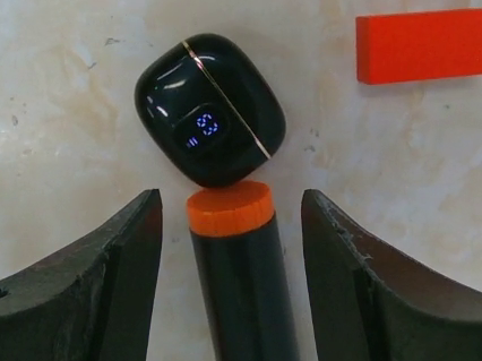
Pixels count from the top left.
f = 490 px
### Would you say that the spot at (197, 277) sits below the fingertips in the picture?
yes

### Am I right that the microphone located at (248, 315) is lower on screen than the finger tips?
yes

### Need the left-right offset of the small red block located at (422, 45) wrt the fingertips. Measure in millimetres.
71 mm to the right

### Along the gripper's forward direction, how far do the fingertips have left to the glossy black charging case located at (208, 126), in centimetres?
3.2 cm

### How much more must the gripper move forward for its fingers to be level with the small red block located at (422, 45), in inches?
2.6 in

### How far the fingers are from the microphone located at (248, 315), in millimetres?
57 mm

